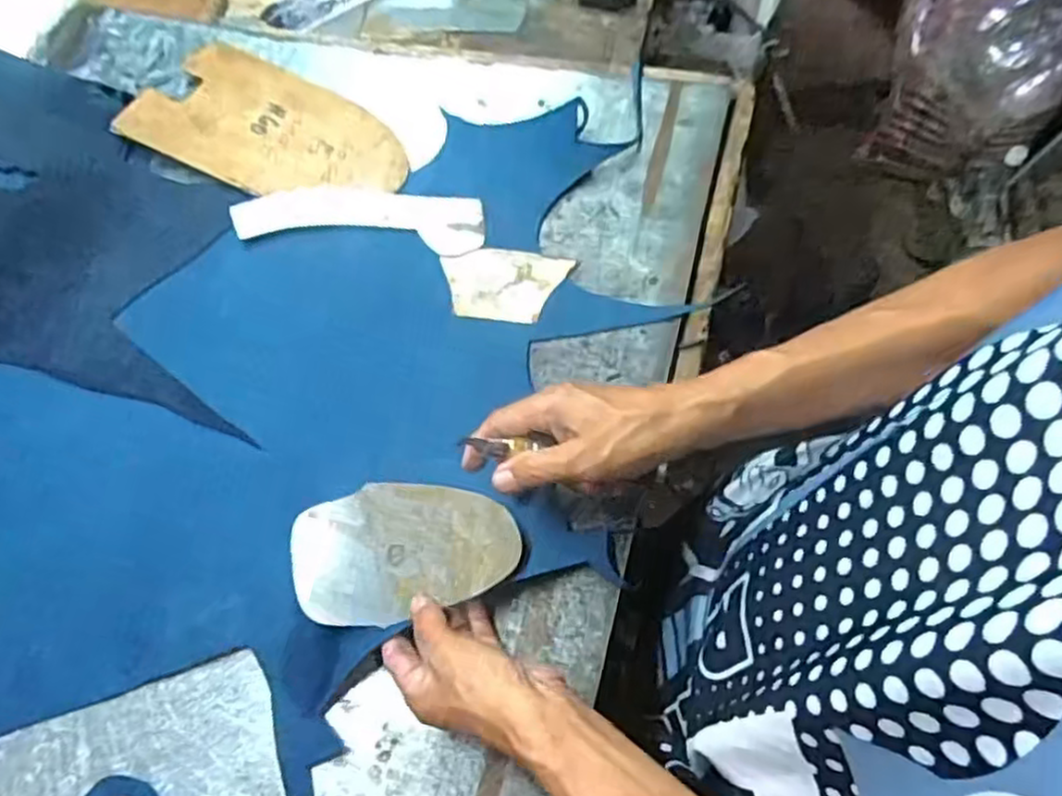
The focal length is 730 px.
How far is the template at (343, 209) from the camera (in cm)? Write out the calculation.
Edge pixels: (232, 207), (485, 229)
Physical size: about 21.6 cm
Apparent size = sqrt((485 - 232)^2 + (229 - 207)^2) = 254 px
Depth = focal length * physical size / apparent size = 730 * 21.6 / 254 = 62.1 cm
